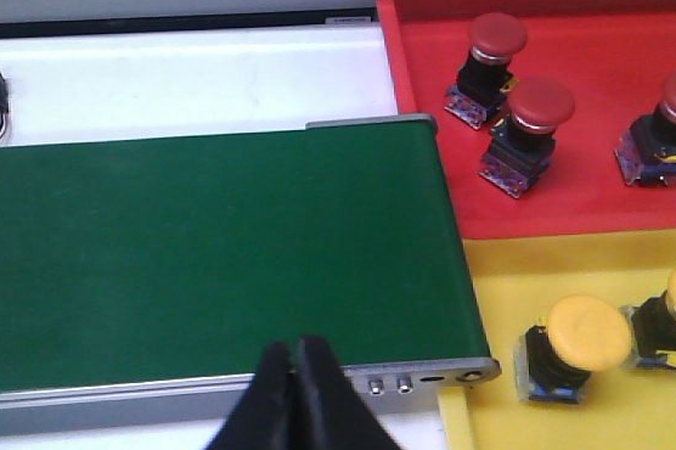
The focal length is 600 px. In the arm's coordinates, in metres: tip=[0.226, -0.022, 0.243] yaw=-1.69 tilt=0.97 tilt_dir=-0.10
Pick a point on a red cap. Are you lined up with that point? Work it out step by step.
Red cap: pixel (675, 82)
Where the gripper would land if lowered vertically: below the picture
Gap right in the picture ≈ 0.222 m
Gap up in the picture ≈ 0.233 m
Picture right, in the arm's axes = (cos(yaw), sin(yaw)) = (cos(-1.69), sin(-1.69)) = (-0.119, -0.993)
Picture up, in the arm's axes = (-sin(yaw), cos(yaw)) = (0.993, -0.119)
Move = gap right * picture right + gap up * picture up = 0.222 * (-0.119, -0.993) + 0.233 * (0.993, -0.119) = (0.205, -0.248) m
New position = tip + move = (0.226, -0.022) + (0.205, -0.248) = (0.431, -0.270) m
Length of the move = sqrt(0.205^2 + (-0.248)^2) = 0.322 m
Lined up (within 0.02 m)? 0.322 >= 0.02, so no
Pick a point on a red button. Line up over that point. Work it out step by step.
Red button: pixel (496, 33)
Where the gripper would land if lowered vertically: below the picture
Gap right in the picture ≈ 0.124 m
Gap up in the picture ≈ 0.281 m
Picture right, in the arm's axes = (cos(yaw), sin(yaw)) = (cos(-1.69), sin(-1.69)) = (-0.119, -0.993)
Picture up, in the arm's axes = (-sin(yaw), cos(yaw)) = (0.993, -0.119)
Move = gap right * picture right + gap up * picture up = 0.124 * (-0.119, -0.993) + 0.281 * (0.993, -0.119) = (0.264, -0.157) m
New position = tip + move = (0.226, -0.022) + (0.264, -0.157) = (0.490, -0.179) m
Length of the move = sqrt(0.264^2 + (-0.157)^2) = 0.307 m
Lined up before the move (within 0.02 m)? 0.307 >= 0.02, so no
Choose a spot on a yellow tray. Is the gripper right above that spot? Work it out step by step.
Yellow tray: pixel (512, 446)
Where the gripper would land if lowered vertically: below the picture
Gap right in the picture ≈ 0.103 m
Gap up in the picture ≈ 0.046 m
Picture right, in the arm's axes = (cos(yaw), sin(yaw)) = (cos(-1.69), sin(-1.69)) = (-0.119, -0.993)
Picture up, in the arm's axes = (-sin(yaw), cos(yaw)) = (0.993, -0.119)
Move = gap right * picture right + gap up * picture up = 0.103 * (-0.119, -0.993) + 0.046 * (0.993, -0.119) = (0.033, -0.108) m
New position = tip + move = (0.226, -0.022) + (0.033, -0.108) = (0.259, -0.130) m
Length of the move = sqrt(0.033^2 + (-0.108)^2) = 0.113 m
Lined up (within 0.02 m)? 0.113 >= 0.02, so no
